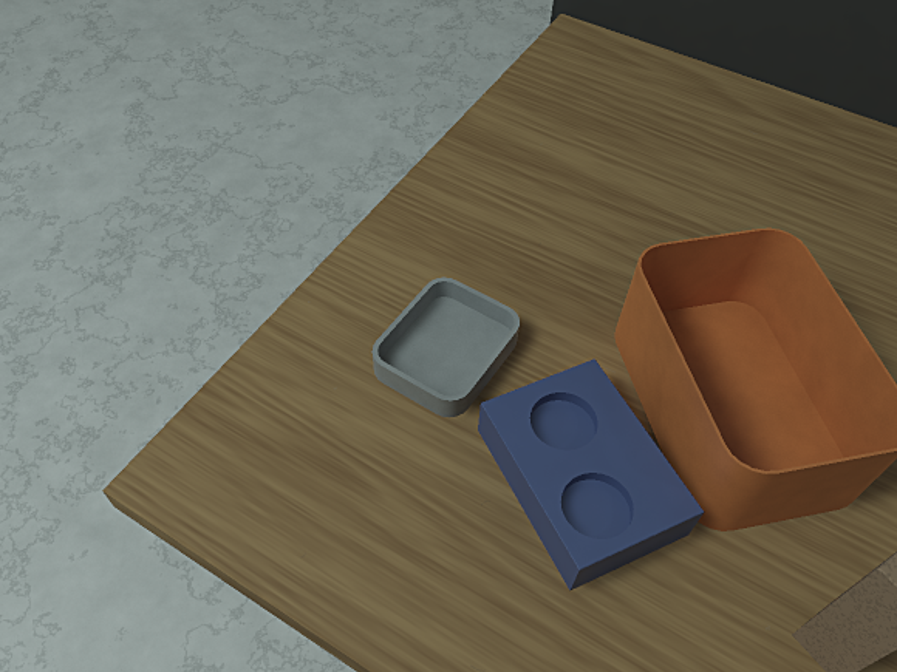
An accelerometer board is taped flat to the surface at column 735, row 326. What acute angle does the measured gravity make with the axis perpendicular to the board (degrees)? 0
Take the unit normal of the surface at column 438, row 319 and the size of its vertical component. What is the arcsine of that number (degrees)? 90
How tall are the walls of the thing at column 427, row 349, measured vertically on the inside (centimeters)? 1.9
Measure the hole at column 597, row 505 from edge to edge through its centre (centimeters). 4.5
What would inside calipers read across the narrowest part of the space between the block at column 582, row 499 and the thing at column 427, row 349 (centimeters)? 1.7
